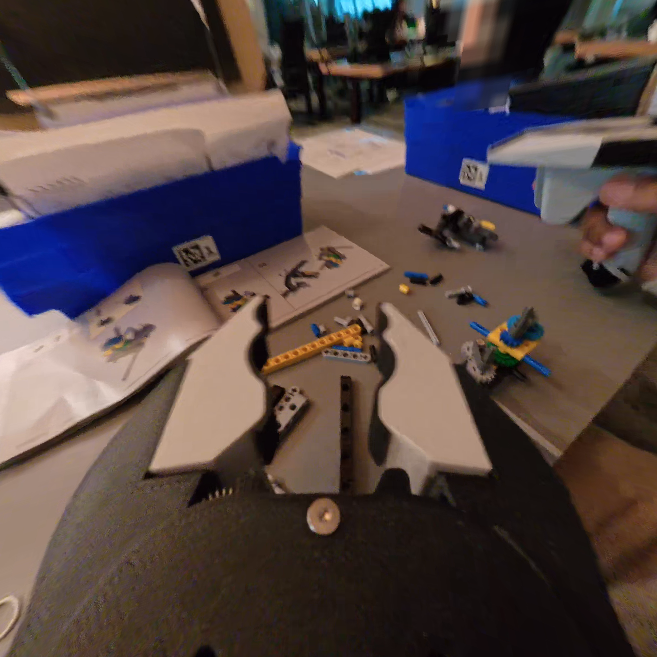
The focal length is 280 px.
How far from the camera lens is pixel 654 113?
0.911 feet

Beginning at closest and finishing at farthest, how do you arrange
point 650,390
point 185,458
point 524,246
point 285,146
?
1. point 185,458
2. point 285,146
3. point 524,246
4. point 650,390

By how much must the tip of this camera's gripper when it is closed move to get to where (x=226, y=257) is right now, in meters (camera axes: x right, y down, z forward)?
(-0.119, -0.068, 0.167)

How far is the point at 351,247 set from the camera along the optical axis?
1.100ft

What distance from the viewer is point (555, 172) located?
0.20 m

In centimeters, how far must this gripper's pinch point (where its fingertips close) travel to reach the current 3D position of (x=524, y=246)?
29.1

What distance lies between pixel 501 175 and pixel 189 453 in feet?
1.54

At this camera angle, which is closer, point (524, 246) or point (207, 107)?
point (207, 107)

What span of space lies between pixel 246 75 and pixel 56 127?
0.775ft

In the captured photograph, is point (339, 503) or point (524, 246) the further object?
point (524, 246)

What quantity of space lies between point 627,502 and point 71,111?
2.046ft

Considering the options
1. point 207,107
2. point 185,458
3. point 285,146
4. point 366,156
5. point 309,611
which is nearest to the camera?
point 309,611

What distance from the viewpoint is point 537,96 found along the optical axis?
340 mm

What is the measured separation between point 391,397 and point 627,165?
0.745 ft

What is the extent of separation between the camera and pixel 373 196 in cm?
44.0

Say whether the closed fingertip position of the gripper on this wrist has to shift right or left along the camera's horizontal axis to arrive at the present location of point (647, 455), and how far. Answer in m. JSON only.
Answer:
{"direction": "right", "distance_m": 0.257}

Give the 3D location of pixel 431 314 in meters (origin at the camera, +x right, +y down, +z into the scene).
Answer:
(0.095, -0.012, 0.254)

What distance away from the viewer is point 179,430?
0.07 m

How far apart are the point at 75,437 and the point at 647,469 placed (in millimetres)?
421

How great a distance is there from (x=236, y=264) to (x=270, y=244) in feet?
0.16

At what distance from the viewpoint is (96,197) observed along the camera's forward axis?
224 mm

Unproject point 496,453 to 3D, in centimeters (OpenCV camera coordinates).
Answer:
(4.0, 3.0, 6.5)

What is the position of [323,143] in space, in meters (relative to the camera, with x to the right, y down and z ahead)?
(-0.011, -0.445, 0.662)

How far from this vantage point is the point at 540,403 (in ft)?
0.62

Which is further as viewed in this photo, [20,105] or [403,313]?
[20,105]

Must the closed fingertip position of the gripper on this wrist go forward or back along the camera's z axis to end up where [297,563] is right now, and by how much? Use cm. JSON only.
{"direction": "back", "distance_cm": 10.8}

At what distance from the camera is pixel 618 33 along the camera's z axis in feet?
9.59
